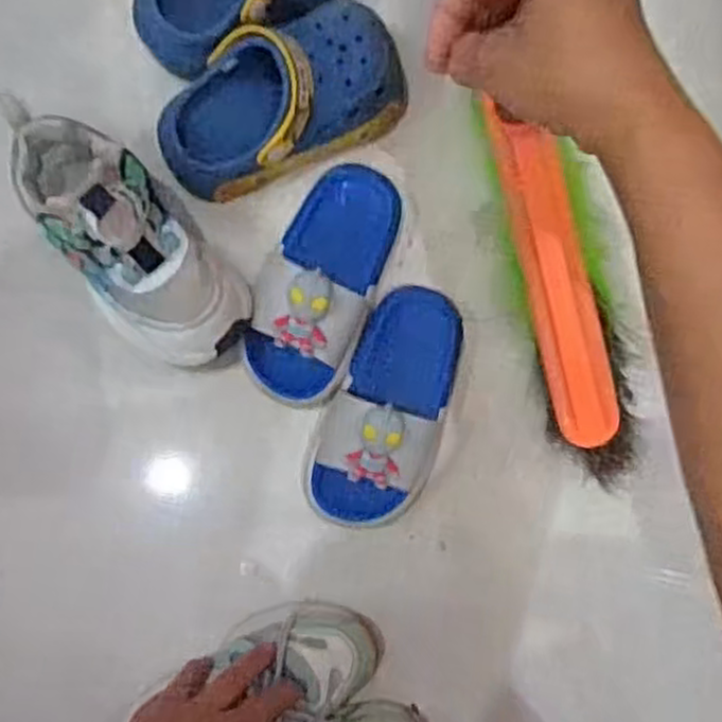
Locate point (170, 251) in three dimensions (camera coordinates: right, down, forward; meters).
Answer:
(-0.124, -0.069, 0.547)

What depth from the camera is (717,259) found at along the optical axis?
10.92 inches

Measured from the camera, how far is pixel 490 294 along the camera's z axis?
0.587 metres

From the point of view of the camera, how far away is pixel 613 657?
545 mm

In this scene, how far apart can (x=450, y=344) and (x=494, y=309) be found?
0.044 meters

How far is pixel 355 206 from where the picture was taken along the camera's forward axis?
0.579 m

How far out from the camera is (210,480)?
0.569m

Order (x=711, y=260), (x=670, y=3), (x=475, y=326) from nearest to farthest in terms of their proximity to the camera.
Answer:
(x=711, y=260) < (x=475, y=326) < (x=670, y=3)

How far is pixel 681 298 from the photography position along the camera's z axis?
0.928ft

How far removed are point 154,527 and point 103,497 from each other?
41 millimetres

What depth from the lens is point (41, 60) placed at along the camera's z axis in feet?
1.980

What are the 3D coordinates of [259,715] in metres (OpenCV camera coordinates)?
(-0.062, 0.216, 0.466)

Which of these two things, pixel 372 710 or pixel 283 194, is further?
pixel 283 194

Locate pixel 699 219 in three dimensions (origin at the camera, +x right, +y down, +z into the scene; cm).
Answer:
(11.7, -4.7, 28.2)

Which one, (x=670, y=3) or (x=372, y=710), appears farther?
(x=670, y=3)

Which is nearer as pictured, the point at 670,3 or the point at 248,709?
the point at 248,709

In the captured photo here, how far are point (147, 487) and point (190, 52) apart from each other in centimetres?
29.7

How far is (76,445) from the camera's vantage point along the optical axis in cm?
56.5

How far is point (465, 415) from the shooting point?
0.579m

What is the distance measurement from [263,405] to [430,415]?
118 mm

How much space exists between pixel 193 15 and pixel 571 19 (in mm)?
342

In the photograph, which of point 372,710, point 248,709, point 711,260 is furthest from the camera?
point 372,710

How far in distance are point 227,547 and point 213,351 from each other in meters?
0.140
